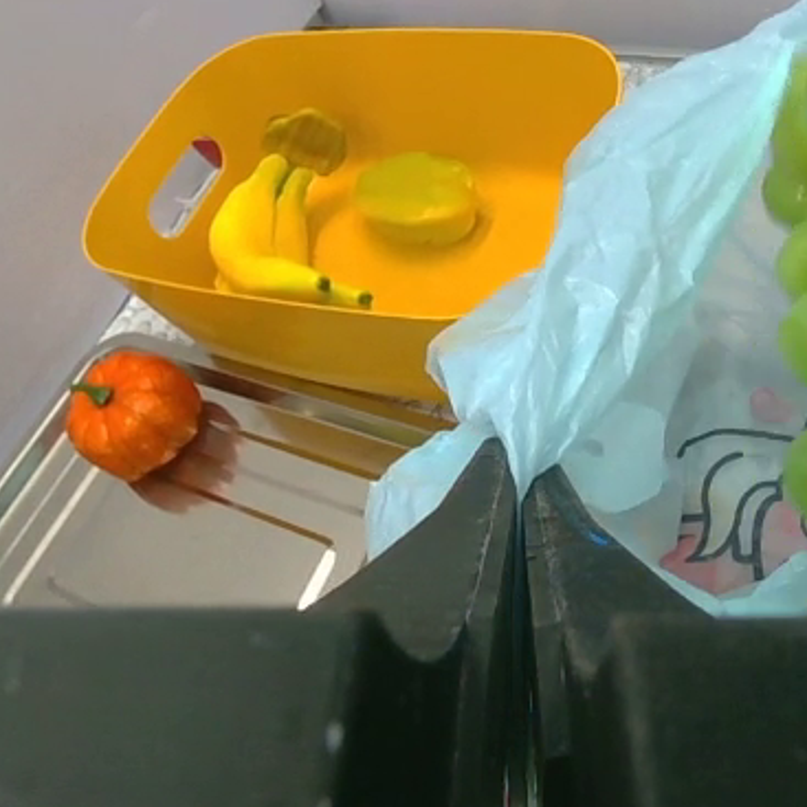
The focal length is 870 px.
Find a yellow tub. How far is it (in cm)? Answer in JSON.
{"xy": [504, 100], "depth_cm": 55.1}
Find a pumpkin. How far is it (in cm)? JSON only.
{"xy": [137, 405], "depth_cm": 51.8}
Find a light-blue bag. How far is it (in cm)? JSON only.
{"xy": [625, 368], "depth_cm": 13.7}
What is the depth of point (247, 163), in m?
0.62
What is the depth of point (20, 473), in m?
0.58
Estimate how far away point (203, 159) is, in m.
0.61
